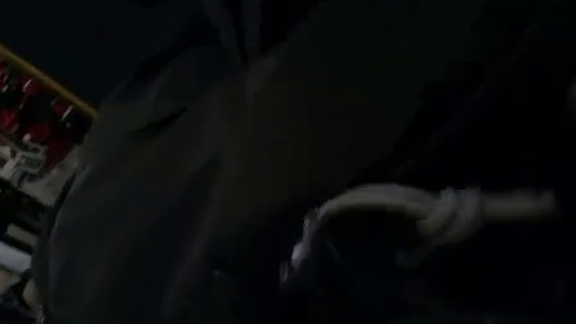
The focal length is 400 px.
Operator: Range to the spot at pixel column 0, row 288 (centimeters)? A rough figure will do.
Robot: I'd estimate 334 cm.
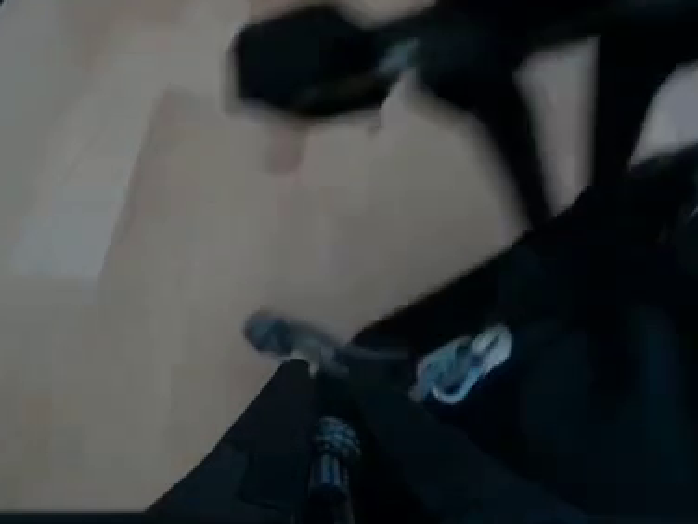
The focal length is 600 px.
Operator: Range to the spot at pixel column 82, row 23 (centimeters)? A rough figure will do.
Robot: I'd estimate 35 cm.
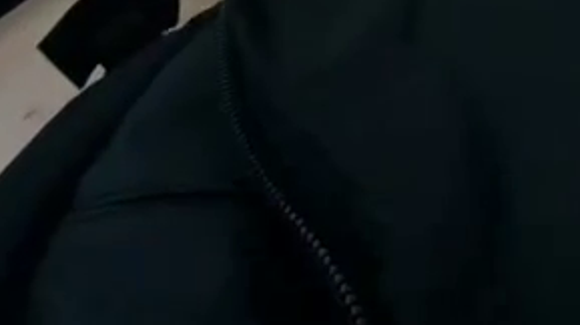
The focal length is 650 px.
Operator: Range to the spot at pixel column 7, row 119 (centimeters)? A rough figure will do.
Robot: I'd estimate 34 cm.
